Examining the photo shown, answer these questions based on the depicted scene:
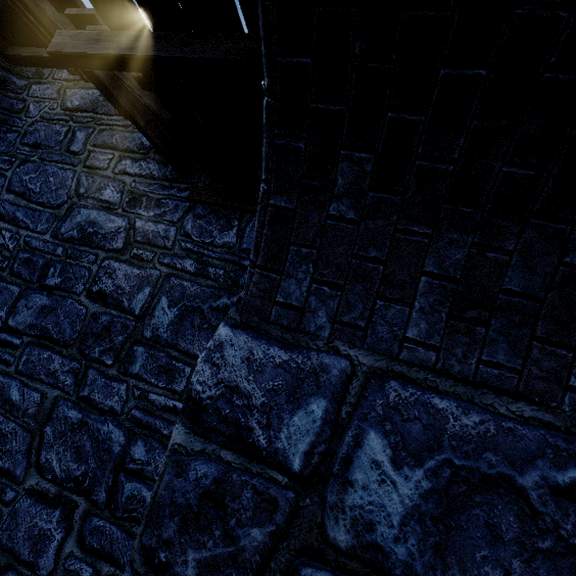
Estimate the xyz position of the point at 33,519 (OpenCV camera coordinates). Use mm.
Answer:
(-2738, 2488, 3422)

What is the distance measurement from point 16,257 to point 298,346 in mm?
4701

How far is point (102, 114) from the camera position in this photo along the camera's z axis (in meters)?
4.75

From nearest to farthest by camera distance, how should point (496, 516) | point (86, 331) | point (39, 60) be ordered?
point (496, 516)
point (86, 331)
point (39, 60)

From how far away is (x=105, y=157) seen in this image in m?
4.53

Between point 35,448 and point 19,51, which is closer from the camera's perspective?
point 35,448

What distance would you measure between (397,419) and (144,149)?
14.9ft

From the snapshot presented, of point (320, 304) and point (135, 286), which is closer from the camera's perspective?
point (320, 304)

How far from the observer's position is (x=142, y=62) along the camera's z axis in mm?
1786

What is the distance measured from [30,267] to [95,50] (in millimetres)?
3601

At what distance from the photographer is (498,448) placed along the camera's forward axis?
142 cm

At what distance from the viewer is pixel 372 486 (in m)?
1.48

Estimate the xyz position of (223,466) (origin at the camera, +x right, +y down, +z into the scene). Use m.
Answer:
(-0.33, 0.90, 1.63)

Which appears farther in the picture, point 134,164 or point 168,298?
point 134,164

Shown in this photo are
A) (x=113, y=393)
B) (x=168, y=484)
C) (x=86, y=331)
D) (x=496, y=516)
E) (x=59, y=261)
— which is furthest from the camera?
(x=59, y=261)

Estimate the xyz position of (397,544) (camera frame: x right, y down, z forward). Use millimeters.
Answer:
(470, 1103, 1406)

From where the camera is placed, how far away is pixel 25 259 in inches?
172

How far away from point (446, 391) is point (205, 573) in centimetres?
142

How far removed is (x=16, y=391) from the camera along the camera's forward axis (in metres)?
3.86

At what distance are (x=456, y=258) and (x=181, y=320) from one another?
295 centimetres

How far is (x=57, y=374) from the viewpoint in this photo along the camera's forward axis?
12.5 ft

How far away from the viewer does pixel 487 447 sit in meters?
1.43

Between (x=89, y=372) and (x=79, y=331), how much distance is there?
53 centimetres
